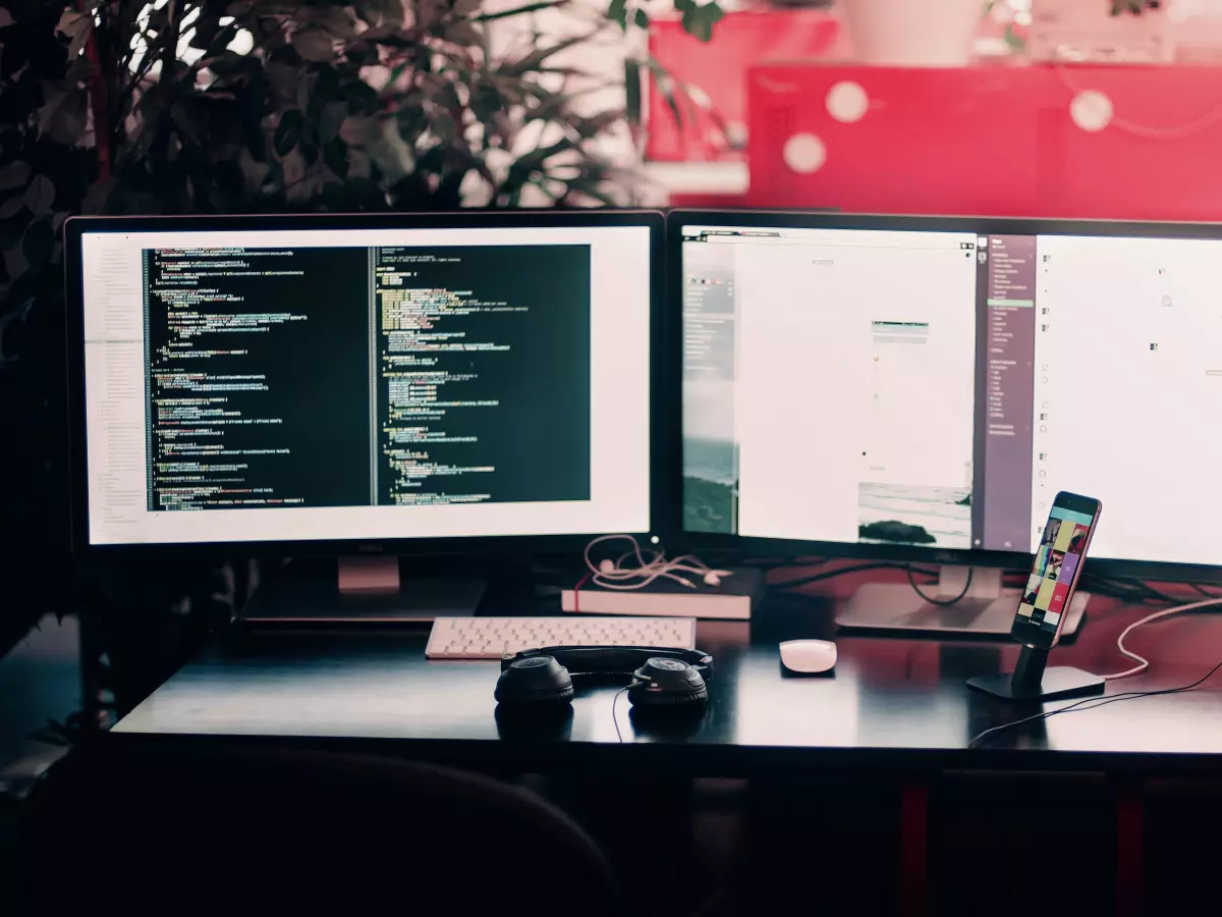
Please determine how far apart the computer monitor at (363, 378) and the black over-ear headphones at (627, 661) are.
=> 0.43 m
how far away is the computer monitor at (363, 378) from the camera in this shot
=> 2.03 m
What length does the computer monitor at (363, 378) have?
=> 0.62 m
Which is bigger, really: the black over-ear headphones at (627, 661) or the monitor stand at (946, 618)?
=> the monitor stand
